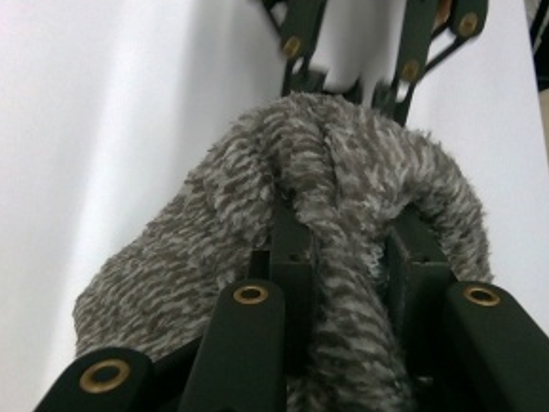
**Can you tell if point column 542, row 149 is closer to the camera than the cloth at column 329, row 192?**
no

